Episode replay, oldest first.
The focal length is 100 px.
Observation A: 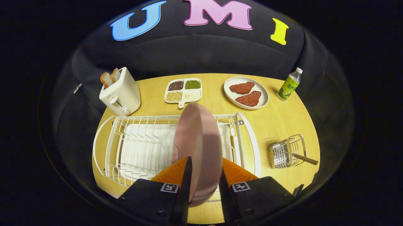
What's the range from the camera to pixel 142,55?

about 386 millimeters

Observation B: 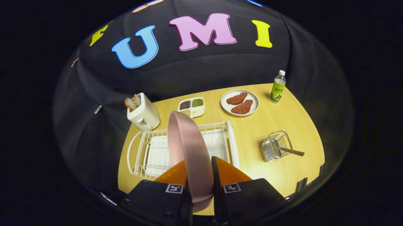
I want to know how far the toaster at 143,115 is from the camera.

about 440 millimeters

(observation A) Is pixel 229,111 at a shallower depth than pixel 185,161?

no

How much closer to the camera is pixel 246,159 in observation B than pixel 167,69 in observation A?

174 millimeters

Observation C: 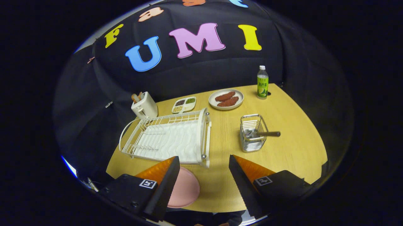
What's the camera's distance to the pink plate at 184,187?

about 249 millimeters

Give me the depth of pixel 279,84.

about 761 millimeters

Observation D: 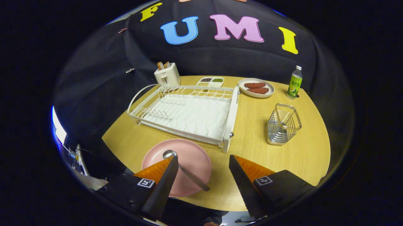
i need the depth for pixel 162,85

about 559 millimeters

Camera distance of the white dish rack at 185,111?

about 428 millimeters

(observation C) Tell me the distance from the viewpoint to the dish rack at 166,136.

about 470 millimeters

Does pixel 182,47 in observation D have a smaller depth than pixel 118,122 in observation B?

yes

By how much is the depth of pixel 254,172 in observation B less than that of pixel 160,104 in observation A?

94 millimeters

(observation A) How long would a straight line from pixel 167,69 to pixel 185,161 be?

about 582 millimeters

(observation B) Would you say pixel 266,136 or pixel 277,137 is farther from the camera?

pixel 266,136

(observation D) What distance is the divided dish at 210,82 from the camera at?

about 604 millimeters

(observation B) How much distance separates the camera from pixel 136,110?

about 429 millimeters

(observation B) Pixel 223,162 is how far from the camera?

about 121 millimeters

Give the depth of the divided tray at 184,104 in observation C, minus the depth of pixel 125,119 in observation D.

173 millimeters

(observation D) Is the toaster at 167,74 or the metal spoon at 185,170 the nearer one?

the metal spoon

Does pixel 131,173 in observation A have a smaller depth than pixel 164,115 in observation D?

yes

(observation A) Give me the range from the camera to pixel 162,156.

about 272 millimeters

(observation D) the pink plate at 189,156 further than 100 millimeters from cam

yes

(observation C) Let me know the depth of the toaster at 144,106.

about 549 millimeters

